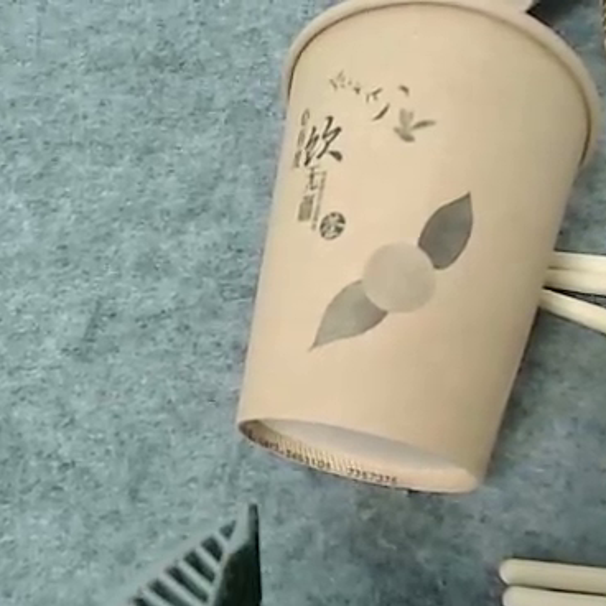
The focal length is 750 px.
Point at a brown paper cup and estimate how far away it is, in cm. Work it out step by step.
Location: (442, 119)
Edge pixels: (271, 218), (548, 257)
Span in pixels = √((548 - 271)² + (257 - 218)²) = 280 px
True span ≈ 5.3 cm
Distance from the camera = focal length · true span / span in pixels = 750 · 5.3 / 280 = 14.2 cm
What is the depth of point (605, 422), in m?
0.160
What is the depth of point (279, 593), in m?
0.155
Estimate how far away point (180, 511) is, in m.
0.164
